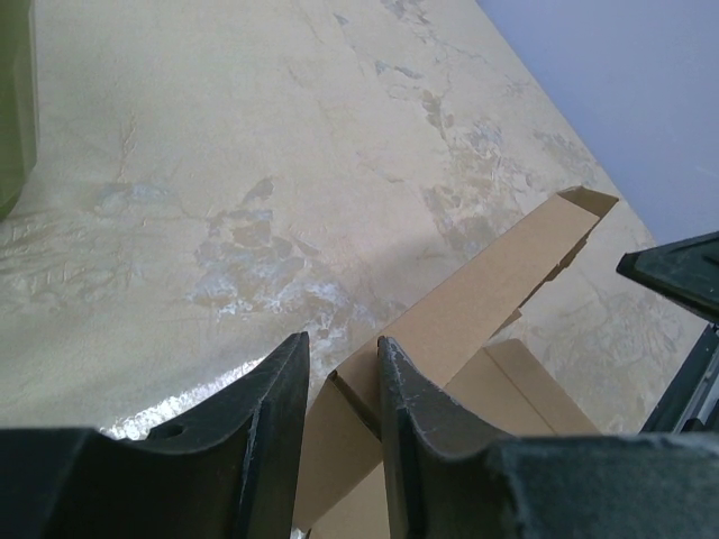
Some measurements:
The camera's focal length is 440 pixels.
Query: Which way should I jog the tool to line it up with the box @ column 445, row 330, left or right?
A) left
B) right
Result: B) right
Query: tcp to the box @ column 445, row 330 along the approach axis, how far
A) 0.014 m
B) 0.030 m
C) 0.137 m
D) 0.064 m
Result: A) 0.014 m
